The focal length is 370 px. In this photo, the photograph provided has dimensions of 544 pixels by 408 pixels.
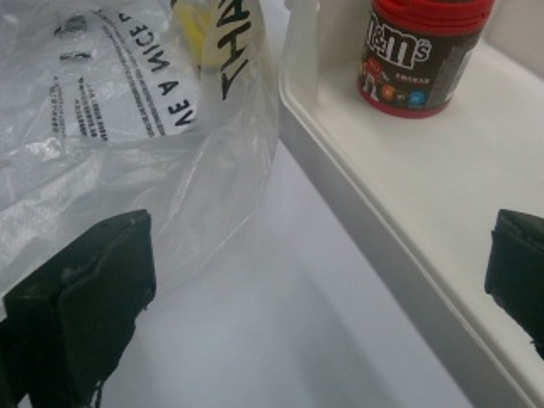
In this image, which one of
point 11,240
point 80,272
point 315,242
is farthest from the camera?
point 315,242

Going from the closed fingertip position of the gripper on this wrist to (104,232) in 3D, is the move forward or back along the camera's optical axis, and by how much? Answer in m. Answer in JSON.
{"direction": "back", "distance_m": 0.037}

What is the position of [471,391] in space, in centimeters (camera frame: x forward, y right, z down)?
(14.5, 8.1, 7.6)

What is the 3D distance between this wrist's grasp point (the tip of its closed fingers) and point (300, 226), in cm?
7.8

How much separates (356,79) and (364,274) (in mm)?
149

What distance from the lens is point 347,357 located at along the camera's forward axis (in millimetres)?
154

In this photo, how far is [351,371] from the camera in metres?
0.151

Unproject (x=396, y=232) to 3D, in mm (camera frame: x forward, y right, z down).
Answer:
(158, 55, 12)

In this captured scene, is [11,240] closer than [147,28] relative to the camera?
Yes

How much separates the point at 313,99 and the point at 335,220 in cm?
8.4

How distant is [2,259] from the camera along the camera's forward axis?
0.141 meters

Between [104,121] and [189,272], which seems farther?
[104,121]

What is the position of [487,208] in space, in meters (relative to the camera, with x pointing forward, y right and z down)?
(0.195, 0.117, 0.002)

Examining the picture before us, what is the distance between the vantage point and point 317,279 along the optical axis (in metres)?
0.173

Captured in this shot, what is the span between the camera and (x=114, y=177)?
168mm

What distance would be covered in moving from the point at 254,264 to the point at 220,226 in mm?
31

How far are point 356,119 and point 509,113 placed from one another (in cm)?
10.6

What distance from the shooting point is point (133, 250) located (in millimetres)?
76

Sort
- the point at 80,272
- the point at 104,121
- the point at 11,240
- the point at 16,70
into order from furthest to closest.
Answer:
the point at 16,70, the point at 104,121, the point at 11,240, the point at 80,272

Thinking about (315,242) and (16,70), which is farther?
(16,70)

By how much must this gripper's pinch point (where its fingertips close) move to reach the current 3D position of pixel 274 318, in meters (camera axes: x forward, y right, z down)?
(0.051, -0.013, 0.044)

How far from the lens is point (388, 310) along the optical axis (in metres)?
0.165

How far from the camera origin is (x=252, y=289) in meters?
0.171

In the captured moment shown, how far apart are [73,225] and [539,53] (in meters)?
0.318

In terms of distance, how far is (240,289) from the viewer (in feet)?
0.561

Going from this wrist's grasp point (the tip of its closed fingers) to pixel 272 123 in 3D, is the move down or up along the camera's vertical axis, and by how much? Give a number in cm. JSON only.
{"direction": "up", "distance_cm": 4.7}

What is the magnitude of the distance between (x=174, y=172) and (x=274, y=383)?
93 millimetres
